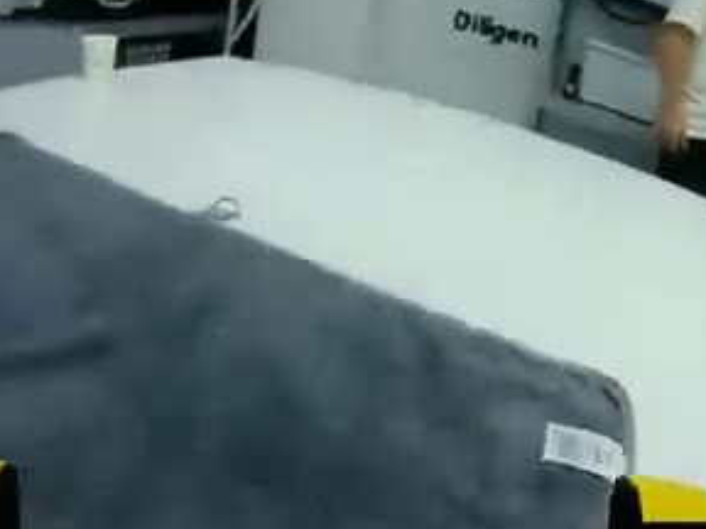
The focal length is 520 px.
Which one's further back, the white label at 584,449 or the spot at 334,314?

spot at 334,314

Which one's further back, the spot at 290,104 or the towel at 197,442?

spot at 290,104

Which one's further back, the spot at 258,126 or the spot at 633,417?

spot at 258,126

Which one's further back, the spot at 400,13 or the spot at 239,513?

spot at 400,13

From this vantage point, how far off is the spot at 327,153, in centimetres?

64.0

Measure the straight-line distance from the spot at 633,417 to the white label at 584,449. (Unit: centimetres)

5.9

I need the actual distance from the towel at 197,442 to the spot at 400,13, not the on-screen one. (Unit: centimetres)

275.1

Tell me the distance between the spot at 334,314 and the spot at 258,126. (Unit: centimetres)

45.2

